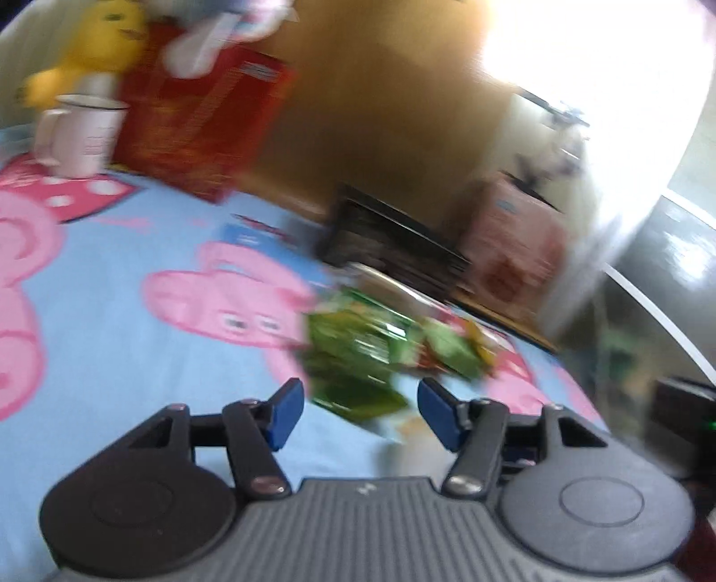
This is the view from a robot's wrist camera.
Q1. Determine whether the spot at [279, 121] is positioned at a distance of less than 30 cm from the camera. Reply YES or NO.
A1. NO

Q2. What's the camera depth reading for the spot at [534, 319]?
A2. 78.2 cm

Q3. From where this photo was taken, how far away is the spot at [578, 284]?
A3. 75.1 cm

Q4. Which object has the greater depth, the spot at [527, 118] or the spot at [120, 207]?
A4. The spot at [527, 118]

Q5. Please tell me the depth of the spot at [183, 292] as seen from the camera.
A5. 21.6 cm

